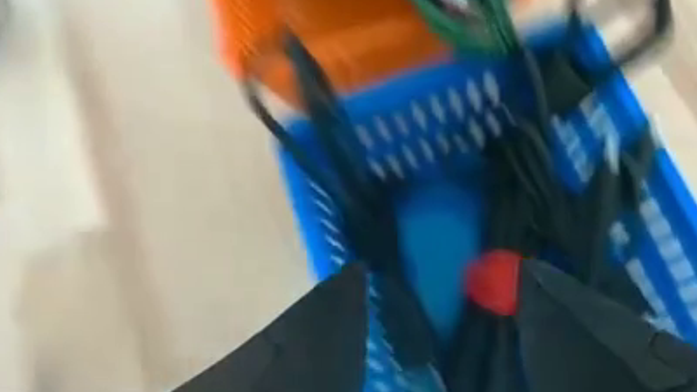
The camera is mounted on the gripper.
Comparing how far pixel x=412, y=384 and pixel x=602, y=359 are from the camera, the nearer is pixel x=602, y=359.
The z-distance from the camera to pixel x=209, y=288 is 241 millimetres.
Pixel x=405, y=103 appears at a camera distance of 194 millimetres.
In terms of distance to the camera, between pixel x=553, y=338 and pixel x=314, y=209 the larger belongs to pixel x=314, y=209.
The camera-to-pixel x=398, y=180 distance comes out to 223 millimetres.
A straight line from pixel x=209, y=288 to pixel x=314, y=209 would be 80 millimetres long.
